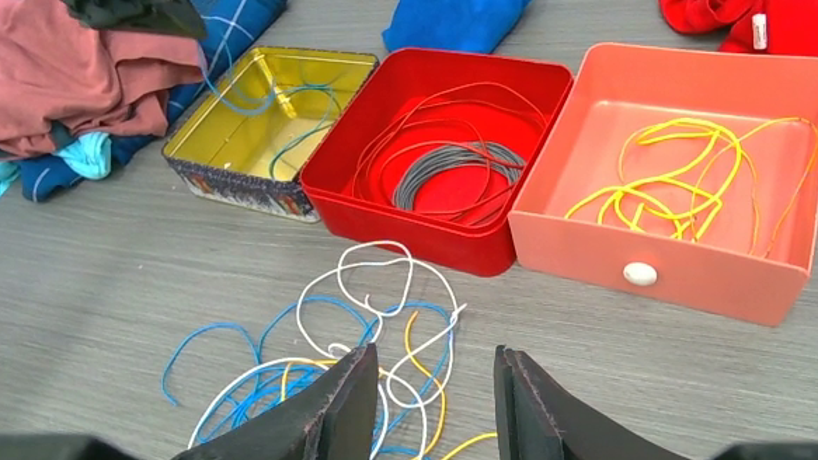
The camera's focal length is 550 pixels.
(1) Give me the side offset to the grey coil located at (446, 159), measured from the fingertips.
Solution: right: 0.1 cm
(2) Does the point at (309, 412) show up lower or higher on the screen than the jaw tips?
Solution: lower
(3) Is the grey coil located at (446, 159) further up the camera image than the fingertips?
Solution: yes
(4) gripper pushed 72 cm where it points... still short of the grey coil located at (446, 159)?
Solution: no
